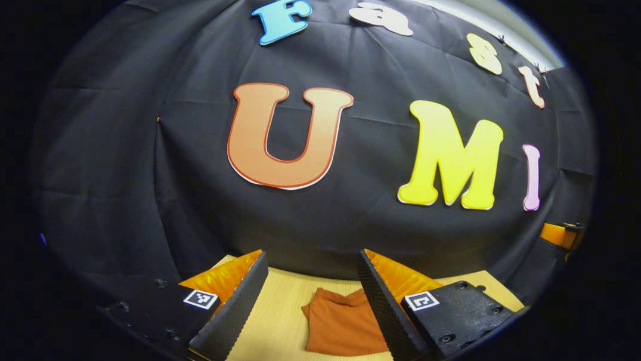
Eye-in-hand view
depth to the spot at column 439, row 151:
0.44 m
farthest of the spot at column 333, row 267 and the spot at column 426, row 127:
the spot at column 333, row 267
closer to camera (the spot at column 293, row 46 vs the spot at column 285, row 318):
the spot at column 285, row 318
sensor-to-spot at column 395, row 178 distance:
0.46 m
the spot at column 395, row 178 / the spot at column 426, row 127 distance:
0.18 m
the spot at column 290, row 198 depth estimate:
0.48 m
